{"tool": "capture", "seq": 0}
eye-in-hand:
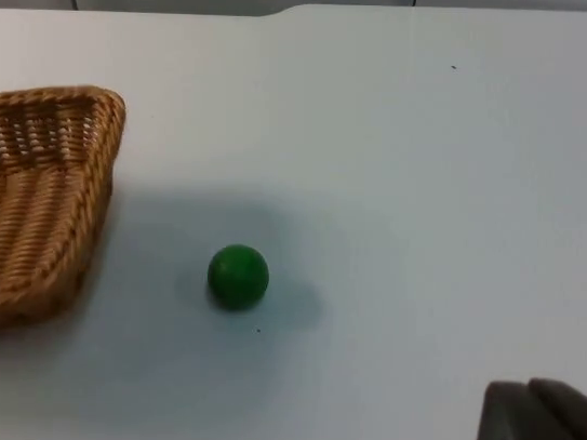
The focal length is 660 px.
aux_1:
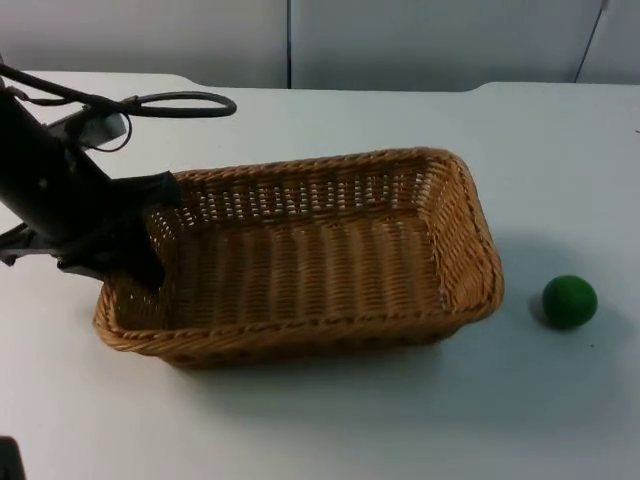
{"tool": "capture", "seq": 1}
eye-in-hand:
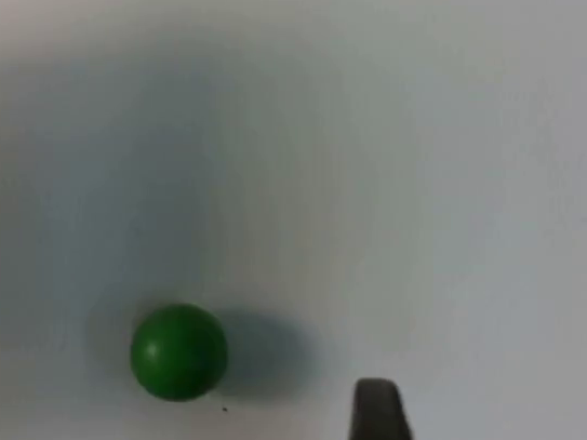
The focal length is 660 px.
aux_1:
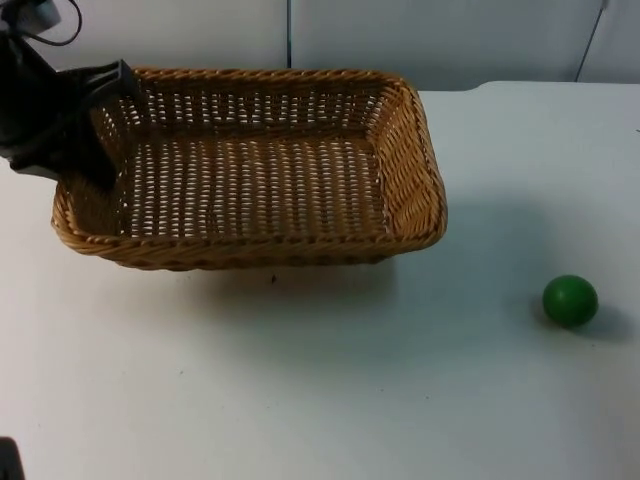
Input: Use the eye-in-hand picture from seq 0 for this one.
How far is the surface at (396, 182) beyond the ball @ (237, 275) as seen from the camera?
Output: 0.120 m
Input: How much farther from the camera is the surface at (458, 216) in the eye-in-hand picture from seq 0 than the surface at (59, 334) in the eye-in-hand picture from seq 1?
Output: 0.218 m
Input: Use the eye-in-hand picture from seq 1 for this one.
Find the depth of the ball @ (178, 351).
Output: 0.281 m
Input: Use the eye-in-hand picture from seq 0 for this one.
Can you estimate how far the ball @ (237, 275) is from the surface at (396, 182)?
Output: 0.188 m
